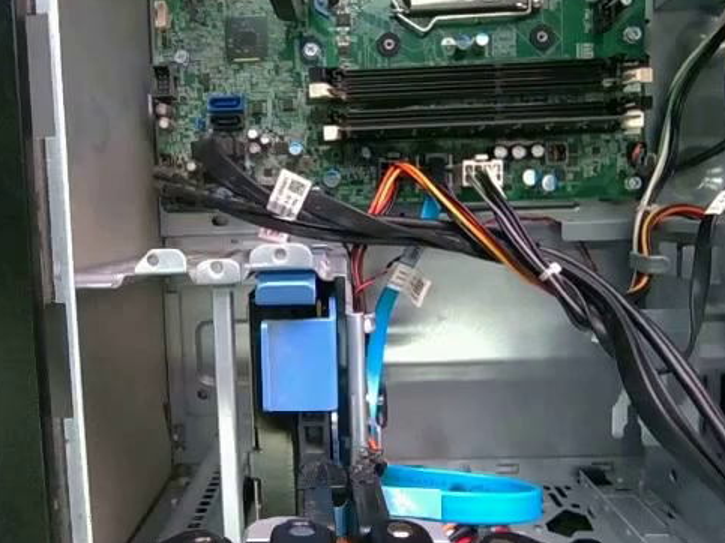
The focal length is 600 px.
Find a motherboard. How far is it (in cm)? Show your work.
Pixel: (344, 32)
Edges: (153, 48), (644, 48)
Span in pixels = 644 - 153 = 491 px
Physical span: about 24.4 cm
Depth = focal length * physical span / span in pixels = 600 * 24.4 / 491 = 29.8 cm
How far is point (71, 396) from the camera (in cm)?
16.1
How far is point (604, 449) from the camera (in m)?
0.32
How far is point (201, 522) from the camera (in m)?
0.25
